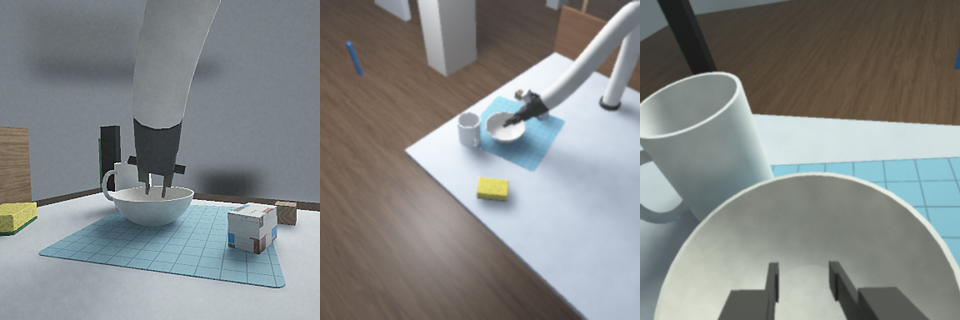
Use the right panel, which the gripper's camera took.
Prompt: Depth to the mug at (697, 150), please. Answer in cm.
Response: Approx. 17.8 centimetres

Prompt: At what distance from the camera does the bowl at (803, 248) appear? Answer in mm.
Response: Approx. 201 millimetres

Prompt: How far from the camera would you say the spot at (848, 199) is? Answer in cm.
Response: Approx. 18.9 centimetres

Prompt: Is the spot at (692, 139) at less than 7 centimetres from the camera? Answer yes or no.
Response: No

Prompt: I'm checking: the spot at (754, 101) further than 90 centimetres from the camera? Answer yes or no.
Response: Yes

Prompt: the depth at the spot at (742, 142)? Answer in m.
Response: Approx. 0.201 metres

